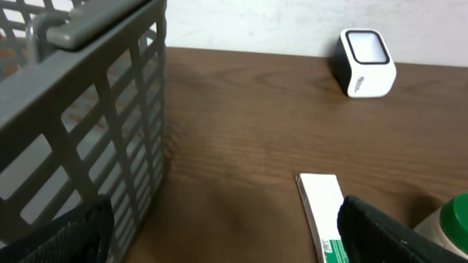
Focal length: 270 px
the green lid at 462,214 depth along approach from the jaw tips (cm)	12.0
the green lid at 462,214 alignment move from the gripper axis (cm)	23.4 to the right, then 12.9 down
